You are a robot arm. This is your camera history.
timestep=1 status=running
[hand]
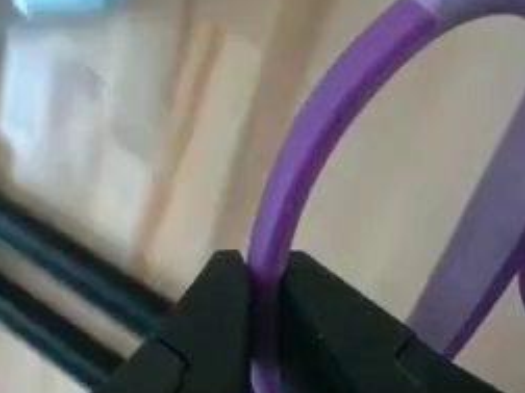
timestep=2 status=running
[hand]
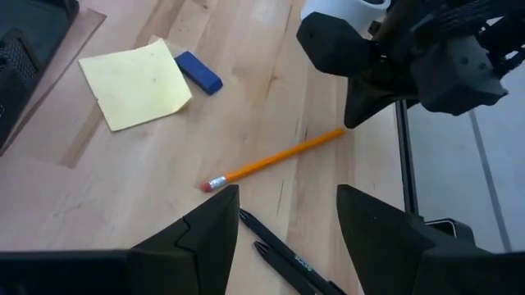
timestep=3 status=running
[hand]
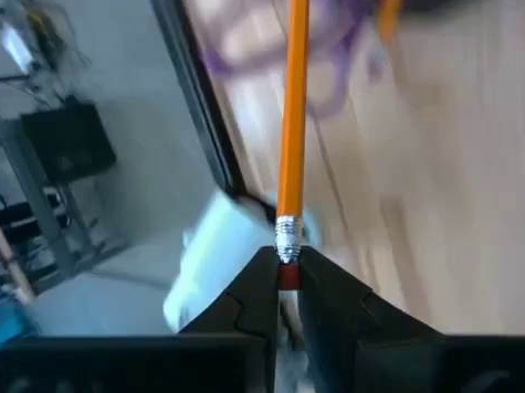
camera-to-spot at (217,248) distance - 13.3 inches.
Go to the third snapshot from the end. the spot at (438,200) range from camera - 11.6 inches.
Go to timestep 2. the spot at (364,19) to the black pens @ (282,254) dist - 11.6 inches.
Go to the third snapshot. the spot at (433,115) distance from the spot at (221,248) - 8.6 inches.
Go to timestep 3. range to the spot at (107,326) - 156.7 inches.
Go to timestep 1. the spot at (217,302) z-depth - 3.3 inches.
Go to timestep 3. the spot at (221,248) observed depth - 13.3 inches.
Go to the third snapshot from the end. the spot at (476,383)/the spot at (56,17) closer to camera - The spot at (476,383).
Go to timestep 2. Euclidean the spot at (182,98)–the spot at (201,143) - 1.8 inches.
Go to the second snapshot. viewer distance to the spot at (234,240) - 3.7 inches.
